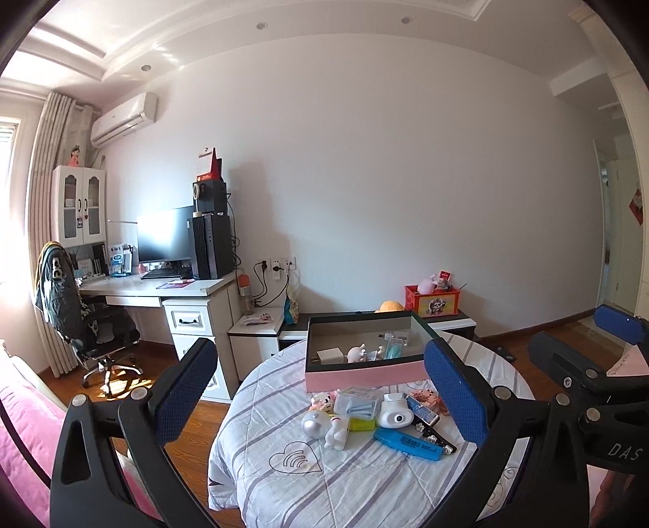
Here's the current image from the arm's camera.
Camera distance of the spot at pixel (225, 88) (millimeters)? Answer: 1472 mm
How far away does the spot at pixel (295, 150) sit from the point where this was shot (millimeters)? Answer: 1531 mm
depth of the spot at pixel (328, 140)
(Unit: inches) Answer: 59.5 in
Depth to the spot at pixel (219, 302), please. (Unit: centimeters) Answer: 126.4 cm
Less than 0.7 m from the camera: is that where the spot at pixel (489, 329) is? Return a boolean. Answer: False
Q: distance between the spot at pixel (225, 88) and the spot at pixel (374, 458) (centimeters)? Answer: 218.9 cm
